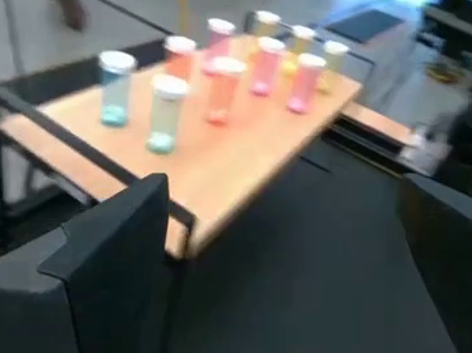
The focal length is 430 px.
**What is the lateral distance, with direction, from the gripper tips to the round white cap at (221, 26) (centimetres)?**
left by 3.4 centimeters

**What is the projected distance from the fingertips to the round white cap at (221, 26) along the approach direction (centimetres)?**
roughly 39.2 centimeters

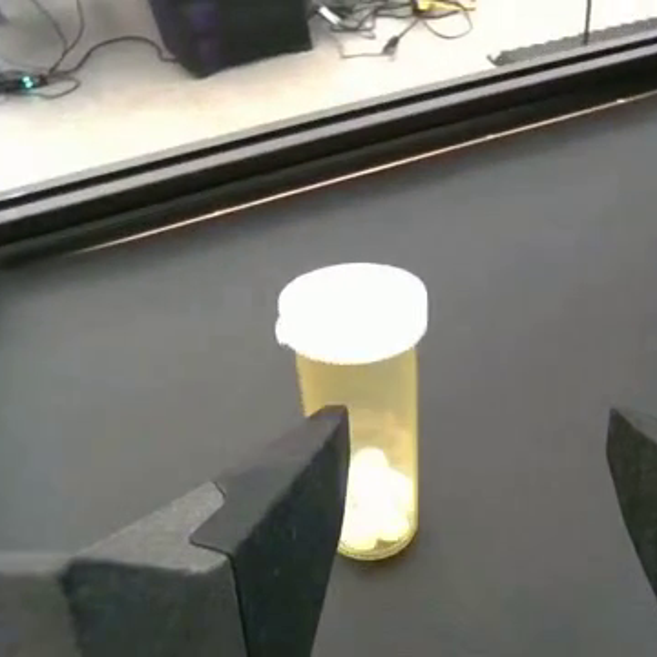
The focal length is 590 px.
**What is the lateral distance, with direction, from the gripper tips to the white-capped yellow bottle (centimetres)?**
left by 2.3 centimeters

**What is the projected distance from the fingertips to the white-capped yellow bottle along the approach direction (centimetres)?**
roughly 1.5 centimeters

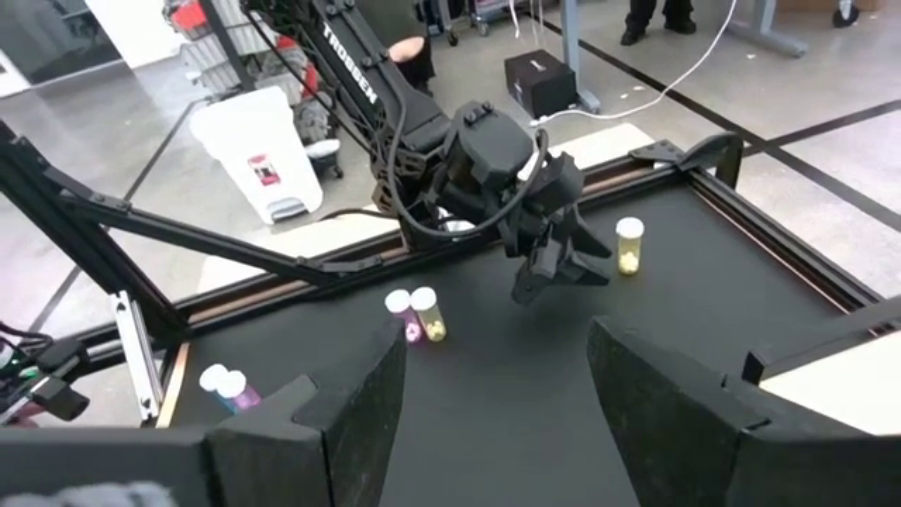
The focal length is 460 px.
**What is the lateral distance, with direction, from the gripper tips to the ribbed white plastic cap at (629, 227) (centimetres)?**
right by 18.0 centimeters

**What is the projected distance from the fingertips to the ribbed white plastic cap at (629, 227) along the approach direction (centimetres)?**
roughly 37.5 centimeters

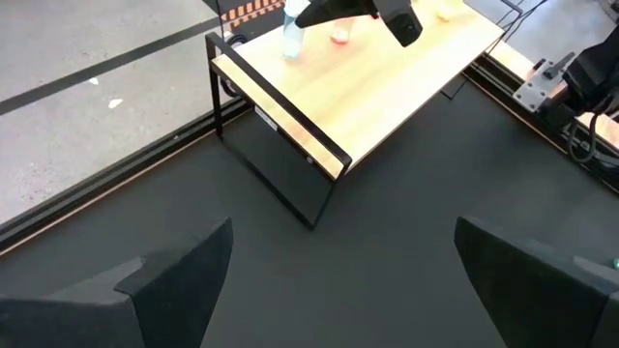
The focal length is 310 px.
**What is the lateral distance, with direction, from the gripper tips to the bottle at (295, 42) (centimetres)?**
left by 2.9 centimeters

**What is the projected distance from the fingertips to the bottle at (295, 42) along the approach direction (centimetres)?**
roughly 27.5 centimeters

